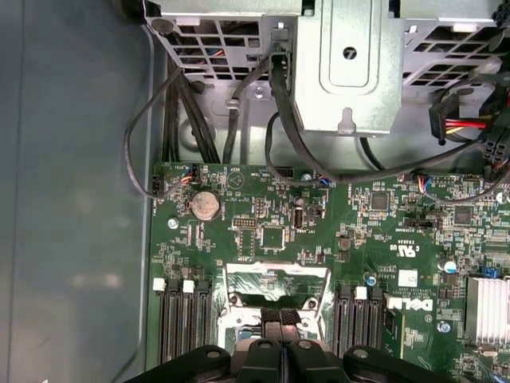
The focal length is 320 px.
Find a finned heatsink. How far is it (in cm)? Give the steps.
Location: (486, 306)
Edges: (487, 278), (487, 344)
Size in pixels = 344 - 278 = 66 px
Physical size ≈ 4.5 cm
Distance from the camera = focal length · physical size / size in pixels = 320 · 4.5 / 66 = 21.8 cm
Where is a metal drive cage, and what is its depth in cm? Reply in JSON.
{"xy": [347, 65], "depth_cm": 14.1}
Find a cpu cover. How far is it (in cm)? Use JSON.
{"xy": [275, 269], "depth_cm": 22.3}
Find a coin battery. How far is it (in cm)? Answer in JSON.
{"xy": [205, 204], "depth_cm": 22.0}
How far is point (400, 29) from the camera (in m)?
0.140
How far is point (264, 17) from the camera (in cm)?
14.7
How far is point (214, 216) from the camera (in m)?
0.223
